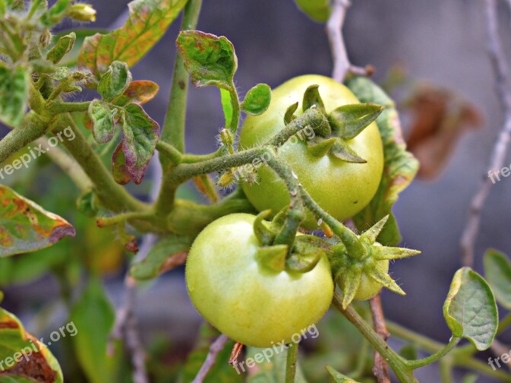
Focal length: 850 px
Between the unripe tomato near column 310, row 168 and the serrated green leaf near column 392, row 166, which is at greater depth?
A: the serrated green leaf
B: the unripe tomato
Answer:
A
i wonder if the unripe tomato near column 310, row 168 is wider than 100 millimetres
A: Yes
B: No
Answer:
B
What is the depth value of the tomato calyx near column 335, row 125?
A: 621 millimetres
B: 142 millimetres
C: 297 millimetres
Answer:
C
